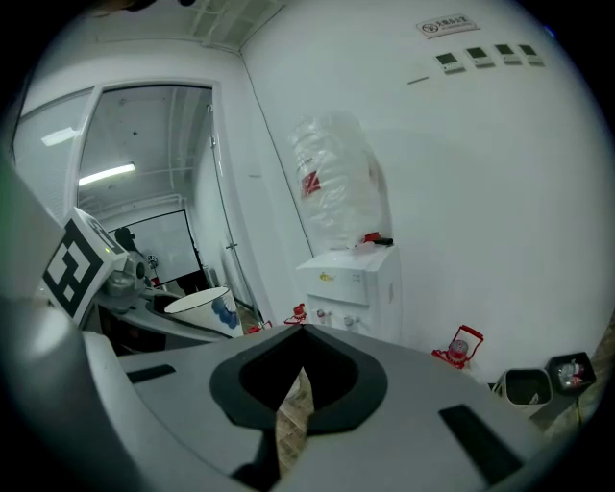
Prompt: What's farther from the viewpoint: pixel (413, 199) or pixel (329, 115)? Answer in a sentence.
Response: I'd go with pixel (413, 199).

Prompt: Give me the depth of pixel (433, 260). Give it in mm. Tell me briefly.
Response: 431 millimetres, roughly.

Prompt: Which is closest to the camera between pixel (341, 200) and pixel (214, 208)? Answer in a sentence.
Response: Pixel (341, 200) is nearer the lens.

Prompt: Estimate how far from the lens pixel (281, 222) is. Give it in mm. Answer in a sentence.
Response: The camera is 924 millimetres from pixel (281, 222).

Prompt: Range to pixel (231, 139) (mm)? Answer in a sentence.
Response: That's 789 millimetres.

